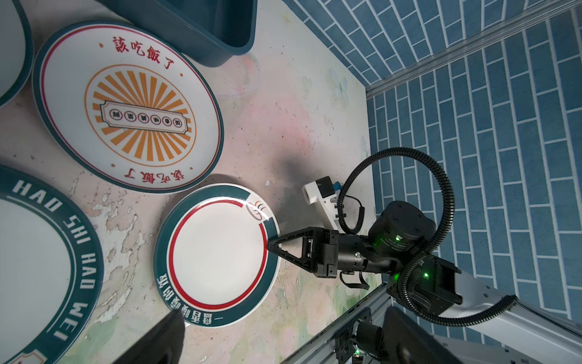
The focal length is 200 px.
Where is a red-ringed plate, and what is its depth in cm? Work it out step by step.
Pixel: (217, 252)
Edges: (154, 256), (275, 254)
Size in the image = sqrt((275 - 154)**2 + (256 - 254)**2) = 121 px
Actual size ~ 17.0 cm
Depth = focal length * actual size / size in the image = 200 * 17.0 / 121 = 28.1 cm
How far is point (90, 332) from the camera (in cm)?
19.8
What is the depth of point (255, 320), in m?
0.336
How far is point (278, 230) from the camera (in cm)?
34.7
